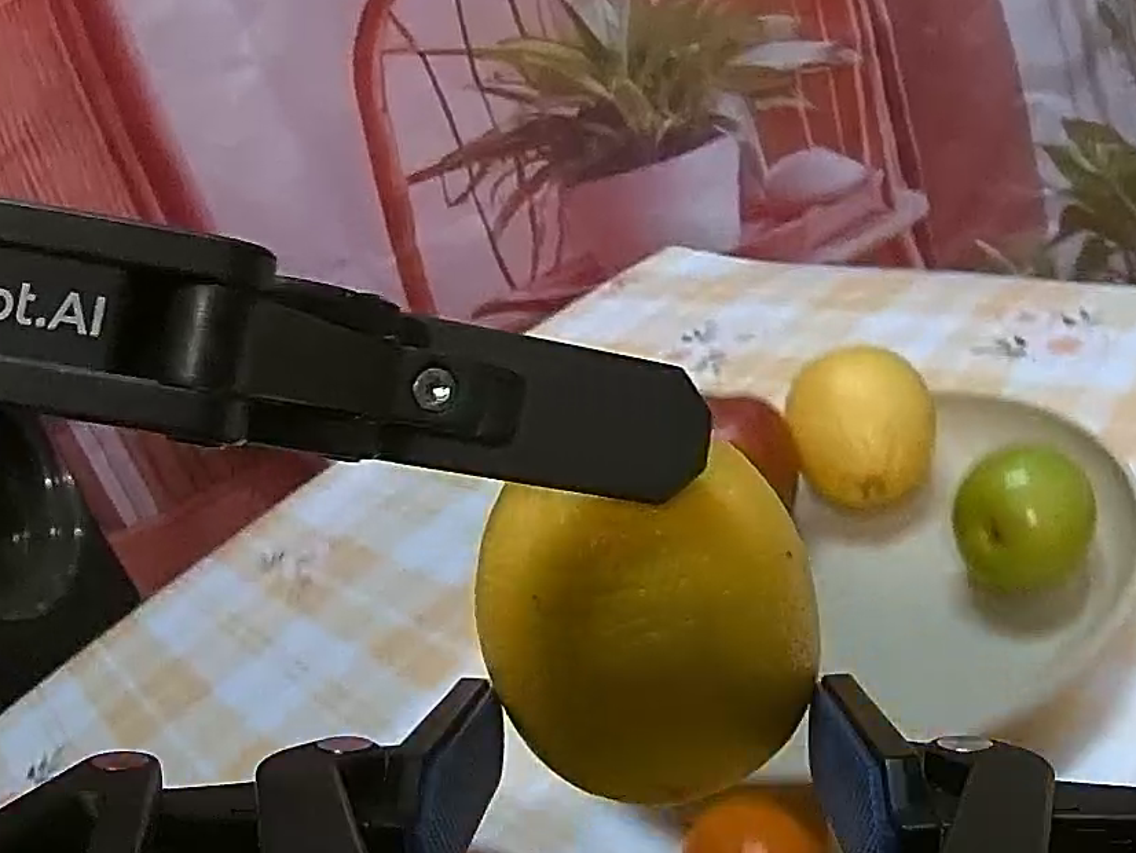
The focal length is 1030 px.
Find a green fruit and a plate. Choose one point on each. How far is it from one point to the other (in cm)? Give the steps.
Green fruit: at (1028, 509), depth ≈ 28.7 cm
Plate: at (951, 658), depth ≈ 29.5 cm
Difference across the image ≈ 4.9 cm
Depth difference = 29.5 − 28.7 = 0.8 cm
Distance = √(difference across the image² + depth difference²) = √(4.9² + 0.8²) = 5.0 cm
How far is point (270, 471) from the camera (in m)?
0.775
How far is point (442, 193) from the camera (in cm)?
73.0
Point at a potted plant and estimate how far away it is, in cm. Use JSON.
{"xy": [630, 112], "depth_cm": 73.1}
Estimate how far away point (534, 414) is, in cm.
12.3
